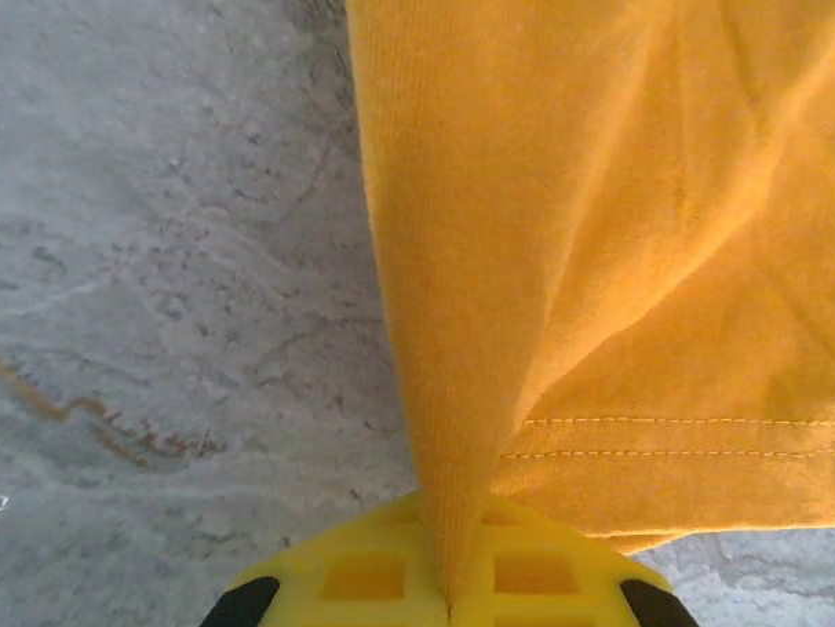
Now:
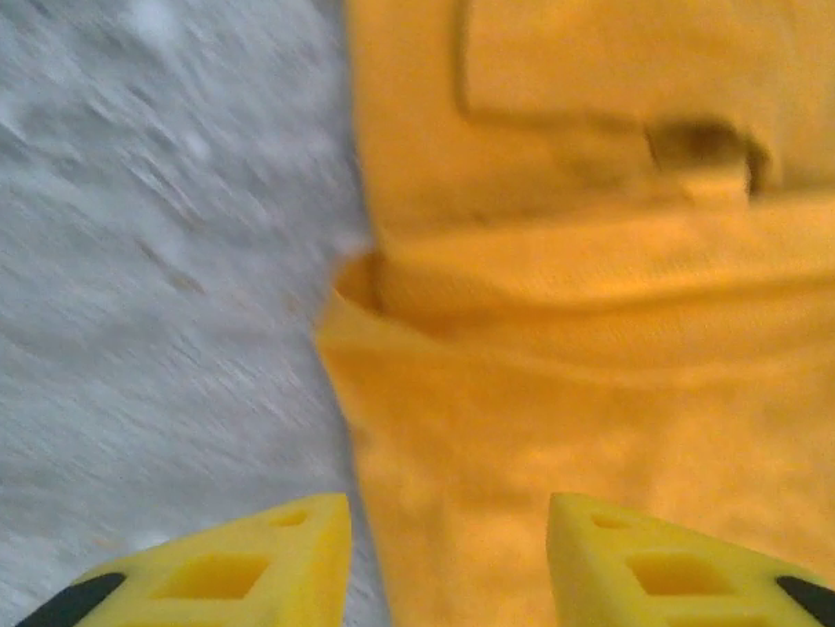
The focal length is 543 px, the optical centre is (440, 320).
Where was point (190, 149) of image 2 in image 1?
out of view
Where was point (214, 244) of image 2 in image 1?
out of view
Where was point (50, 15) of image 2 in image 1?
out of view
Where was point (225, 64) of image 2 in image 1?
out of view
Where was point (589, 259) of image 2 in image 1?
out of view
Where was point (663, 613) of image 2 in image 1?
on the gripper
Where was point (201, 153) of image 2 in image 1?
out of view
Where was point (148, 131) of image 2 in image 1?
out of view
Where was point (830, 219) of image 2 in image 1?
out of view
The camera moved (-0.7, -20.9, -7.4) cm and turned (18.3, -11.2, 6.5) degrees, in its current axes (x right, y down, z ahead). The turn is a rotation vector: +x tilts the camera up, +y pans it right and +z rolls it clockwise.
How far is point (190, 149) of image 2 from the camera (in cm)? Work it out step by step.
Match in image 1: out of view, so can't triangulate
Estimated depth ~ 17.6 cm
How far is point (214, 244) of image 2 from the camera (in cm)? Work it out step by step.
Match in image 1: out of view, so can't triangulate
Estimated depth ~ 17.4 cm
